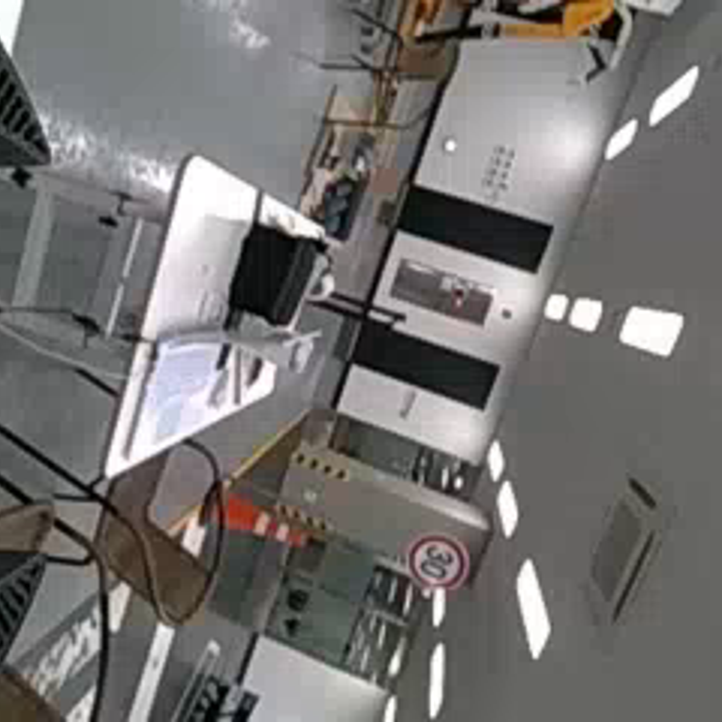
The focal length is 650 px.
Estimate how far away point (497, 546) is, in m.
6.976
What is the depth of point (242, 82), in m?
3.055
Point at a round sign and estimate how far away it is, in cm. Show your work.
Position in the image: (437, 552)
Edges: (410, 562), (467, 562)
Span in pixels = 467 − 410 = 57 px
Actual span ≈ 44.0 cm
Distance = focal length × actual span ÷ span in pixels = 650 × 44.0 ÷ 57 = 501.8 cm
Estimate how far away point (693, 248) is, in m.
4.527
